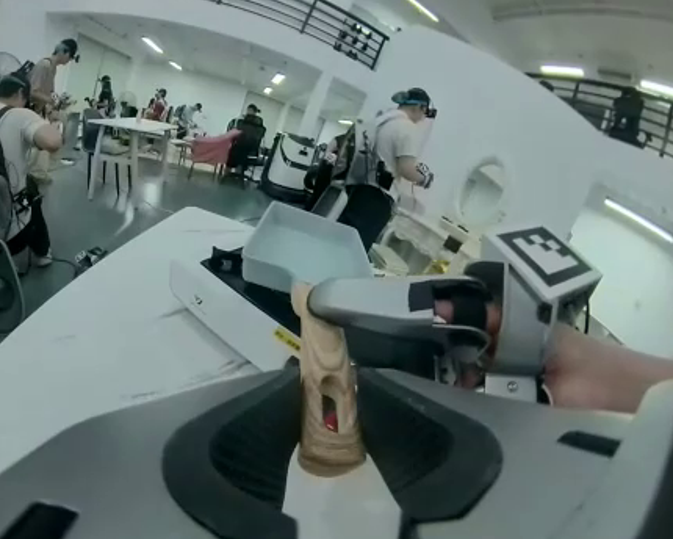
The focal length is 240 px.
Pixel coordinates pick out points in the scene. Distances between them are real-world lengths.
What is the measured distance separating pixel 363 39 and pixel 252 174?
129.60 inches

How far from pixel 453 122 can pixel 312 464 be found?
9.631ft

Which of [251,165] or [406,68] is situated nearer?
[406,68]

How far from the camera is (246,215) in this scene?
2.567 meters

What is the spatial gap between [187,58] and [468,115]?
5.093 metres

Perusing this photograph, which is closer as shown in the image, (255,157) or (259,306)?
(259,306)

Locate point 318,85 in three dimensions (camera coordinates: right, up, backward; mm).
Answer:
(-274, 3130, -3356)

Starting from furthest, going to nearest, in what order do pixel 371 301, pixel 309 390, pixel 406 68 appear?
pixel 406 68 > pixel 371 301 > pixel 309 390

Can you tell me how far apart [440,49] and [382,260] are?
294.7cm

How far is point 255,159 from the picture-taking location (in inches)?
137.30

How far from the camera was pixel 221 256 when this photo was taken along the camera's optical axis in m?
0.288

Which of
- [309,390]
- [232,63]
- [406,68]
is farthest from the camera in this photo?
[232,63]

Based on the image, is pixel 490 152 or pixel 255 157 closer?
pixel 490 152

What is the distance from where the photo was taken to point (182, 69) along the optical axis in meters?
3.263

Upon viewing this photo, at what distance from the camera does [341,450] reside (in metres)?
0.088

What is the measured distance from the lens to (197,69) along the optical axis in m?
3.444

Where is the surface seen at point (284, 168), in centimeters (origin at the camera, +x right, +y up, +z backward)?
(-76.8, 149.5, -324.9)

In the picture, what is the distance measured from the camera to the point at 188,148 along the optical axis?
293.8 centimetres

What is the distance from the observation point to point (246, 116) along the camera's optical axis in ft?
10.546

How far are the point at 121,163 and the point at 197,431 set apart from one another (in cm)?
268.7

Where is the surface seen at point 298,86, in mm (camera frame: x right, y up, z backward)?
(-731, 3641, -3917)

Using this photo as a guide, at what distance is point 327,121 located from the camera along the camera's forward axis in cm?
404.8

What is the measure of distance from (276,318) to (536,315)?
0.233 meters
